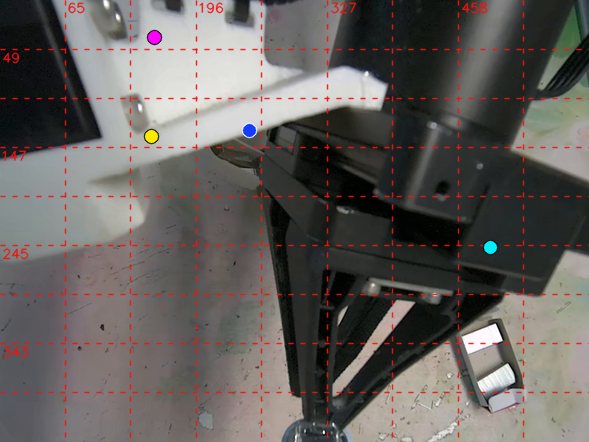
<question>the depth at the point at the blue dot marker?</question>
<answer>about 7.7 cm</answer>
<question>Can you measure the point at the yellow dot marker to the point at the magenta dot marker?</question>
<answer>about 2.2 cm</answer>
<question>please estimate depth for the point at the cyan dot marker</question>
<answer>about 7.6 cm</answer>
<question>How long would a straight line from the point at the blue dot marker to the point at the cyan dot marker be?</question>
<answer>about 5.6 cm</answer>
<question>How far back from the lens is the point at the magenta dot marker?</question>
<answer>about 8.5 cm</answer>
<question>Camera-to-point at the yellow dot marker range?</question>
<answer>about 7.8 cm</answer>
